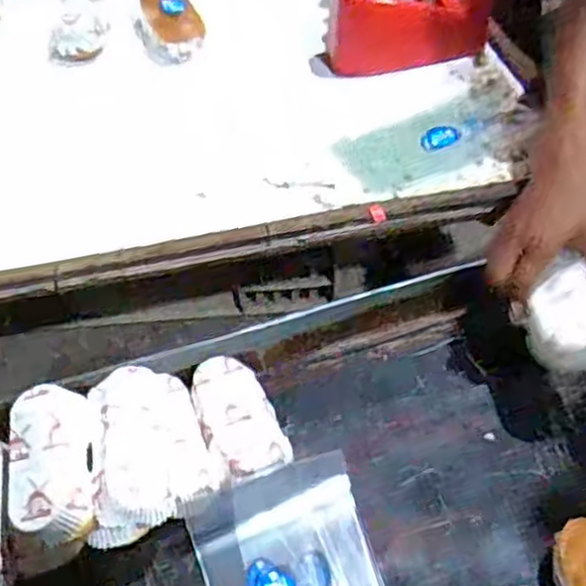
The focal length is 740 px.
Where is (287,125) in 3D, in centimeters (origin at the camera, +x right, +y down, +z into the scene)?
(-0.8, -21.0, 93.3)

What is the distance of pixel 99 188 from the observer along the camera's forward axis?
2.776 feet

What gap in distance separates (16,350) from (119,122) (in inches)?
14.06

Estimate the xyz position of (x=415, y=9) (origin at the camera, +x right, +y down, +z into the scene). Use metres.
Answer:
(0.160, -0.370, 0.981)

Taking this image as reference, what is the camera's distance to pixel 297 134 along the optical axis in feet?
3.026

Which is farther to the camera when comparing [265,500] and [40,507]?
[265,500]

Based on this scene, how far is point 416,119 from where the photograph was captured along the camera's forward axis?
0.936m

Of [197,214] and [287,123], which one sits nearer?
[197,214]

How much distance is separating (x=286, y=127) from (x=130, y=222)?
0.254 meters

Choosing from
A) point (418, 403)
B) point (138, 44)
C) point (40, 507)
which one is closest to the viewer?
point (40, 507)

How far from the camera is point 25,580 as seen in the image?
643mm

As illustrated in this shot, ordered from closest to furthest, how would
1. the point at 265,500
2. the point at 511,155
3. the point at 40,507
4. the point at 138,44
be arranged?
the point at 40,507 → the point at 265,500 → the point at 511,155 → the point at 138,44

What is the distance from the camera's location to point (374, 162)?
87.5 cm

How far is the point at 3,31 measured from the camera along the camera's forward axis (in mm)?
1034

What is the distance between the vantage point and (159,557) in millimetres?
658

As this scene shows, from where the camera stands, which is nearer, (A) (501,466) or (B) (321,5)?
(A) (501,466)

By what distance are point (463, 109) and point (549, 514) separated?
0.507 m

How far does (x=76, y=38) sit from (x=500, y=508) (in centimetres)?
79.0

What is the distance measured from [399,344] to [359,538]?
24.1 cm

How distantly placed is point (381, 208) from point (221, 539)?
37.0 cm

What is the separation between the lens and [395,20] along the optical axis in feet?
3.233

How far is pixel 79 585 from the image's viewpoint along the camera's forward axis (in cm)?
64.9

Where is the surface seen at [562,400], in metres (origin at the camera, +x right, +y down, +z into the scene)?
(0.277, 0.110, 0.772)
